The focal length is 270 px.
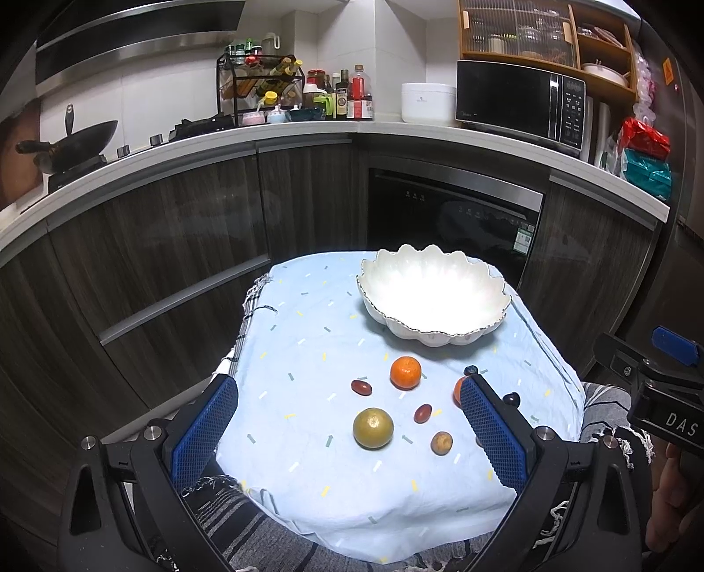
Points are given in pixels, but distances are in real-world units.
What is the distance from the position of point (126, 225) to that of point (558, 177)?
101.9 cm

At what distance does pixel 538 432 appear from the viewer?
2.45 inches

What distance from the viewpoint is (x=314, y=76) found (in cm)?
89.4

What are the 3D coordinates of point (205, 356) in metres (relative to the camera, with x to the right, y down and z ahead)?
(-0.463, 0.185, 0.775)

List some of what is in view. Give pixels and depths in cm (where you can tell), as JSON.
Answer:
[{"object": "white scalloped bowl", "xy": [434, 304], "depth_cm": 50.9}, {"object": "striped blanket", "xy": [247, 528]}, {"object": "light blue cloth", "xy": [308, 343], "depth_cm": 43.1}, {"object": "wok", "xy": [79, 141]}, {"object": "green-yellow round fruit", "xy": [373, 428], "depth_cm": 27.1}]

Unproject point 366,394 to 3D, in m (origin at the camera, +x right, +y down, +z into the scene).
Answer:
(0.024, 0.128, 0.349)

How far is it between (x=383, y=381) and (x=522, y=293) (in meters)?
0.55

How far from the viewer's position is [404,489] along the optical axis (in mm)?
239

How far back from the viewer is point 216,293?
28.49 inches

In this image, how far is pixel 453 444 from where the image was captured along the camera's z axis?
0.28 m

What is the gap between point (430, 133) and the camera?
616 millimetres

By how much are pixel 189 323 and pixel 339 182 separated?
0.67 m

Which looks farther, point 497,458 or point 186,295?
point 186,295

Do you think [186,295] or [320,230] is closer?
[186,295]

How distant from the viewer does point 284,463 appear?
10.46 inches

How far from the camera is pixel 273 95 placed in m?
0.81

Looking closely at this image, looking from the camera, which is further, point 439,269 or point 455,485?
point 439,269

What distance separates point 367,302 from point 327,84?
1.05 meters
